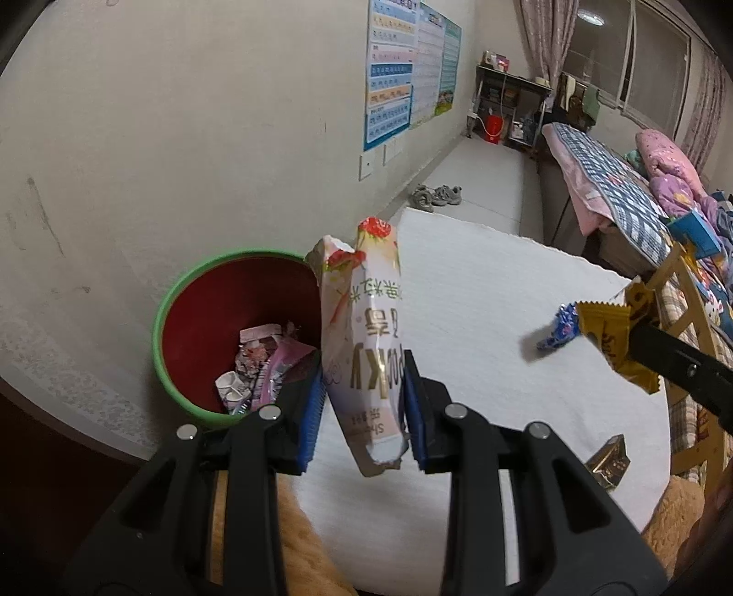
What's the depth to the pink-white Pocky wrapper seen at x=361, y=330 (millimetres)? 93
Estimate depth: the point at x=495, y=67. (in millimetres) 1694
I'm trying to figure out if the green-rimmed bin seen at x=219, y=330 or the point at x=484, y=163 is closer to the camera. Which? green-rimmed bin seen at x=219, y=330
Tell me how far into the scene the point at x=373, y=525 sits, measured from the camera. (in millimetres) 180
